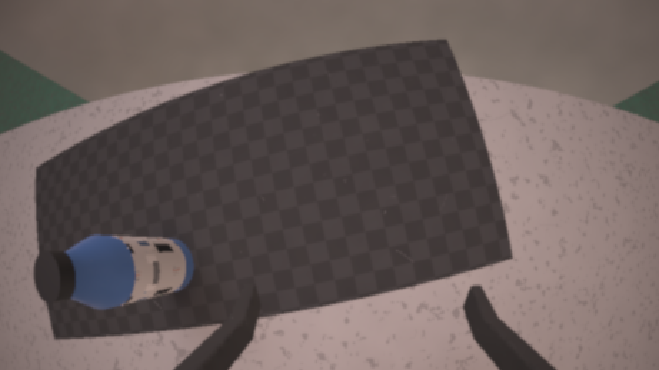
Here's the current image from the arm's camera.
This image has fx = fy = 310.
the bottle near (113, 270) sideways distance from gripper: 6 inches to the left
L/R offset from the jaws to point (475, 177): 4 inches to the right
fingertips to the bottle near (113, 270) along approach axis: 1 inch
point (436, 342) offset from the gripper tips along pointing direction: 3 inches
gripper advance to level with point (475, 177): 6 inches
